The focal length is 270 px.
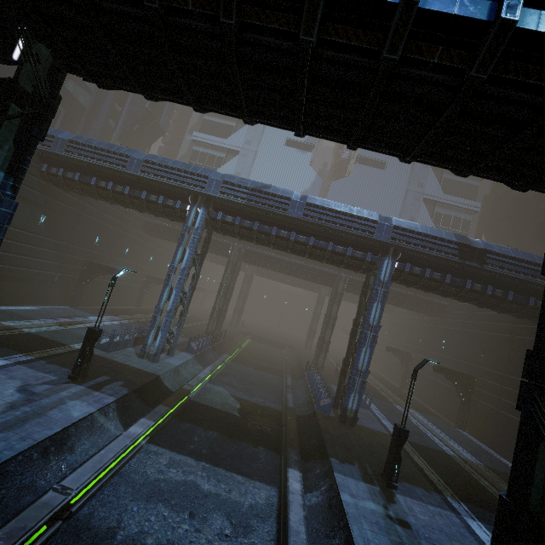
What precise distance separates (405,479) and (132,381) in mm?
14386

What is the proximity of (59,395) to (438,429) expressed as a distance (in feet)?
86.4

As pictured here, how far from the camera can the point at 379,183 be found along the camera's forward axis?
148ft

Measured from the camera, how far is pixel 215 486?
10.2 m

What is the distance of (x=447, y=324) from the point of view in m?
31.4

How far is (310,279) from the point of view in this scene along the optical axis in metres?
34.2

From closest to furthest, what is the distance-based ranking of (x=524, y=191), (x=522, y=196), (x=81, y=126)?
(x=524, y=191), (x=81, y=126), (x=522, y=196)

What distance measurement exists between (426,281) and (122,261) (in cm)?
3262

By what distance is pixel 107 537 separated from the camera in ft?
23.8

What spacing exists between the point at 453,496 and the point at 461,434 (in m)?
13.6

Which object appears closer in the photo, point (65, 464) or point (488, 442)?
point (65, 464)

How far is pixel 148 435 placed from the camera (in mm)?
11789

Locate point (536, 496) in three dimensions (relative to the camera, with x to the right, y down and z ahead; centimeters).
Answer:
(513, 435, 531)

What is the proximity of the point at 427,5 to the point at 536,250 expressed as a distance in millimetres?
52495

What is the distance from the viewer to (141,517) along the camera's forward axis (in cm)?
812

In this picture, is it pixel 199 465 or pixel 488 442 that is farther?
pixel 488 442

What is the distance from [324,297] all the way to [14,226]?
132ft

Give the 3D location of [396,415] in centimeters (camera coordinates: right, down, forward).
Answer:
(1051, 1210, 2312)

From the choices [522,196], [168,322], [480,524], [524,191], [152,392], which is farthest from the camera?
[522,196]

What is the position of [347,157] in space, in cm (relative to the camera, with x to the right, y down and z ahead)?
(2058, -3186, 7525)

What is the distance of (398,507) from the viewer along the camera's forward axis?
34.1 feet

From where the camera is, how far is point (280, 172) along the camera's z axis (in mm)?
46125

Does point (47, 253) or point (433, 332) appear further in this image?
point (433, 332)
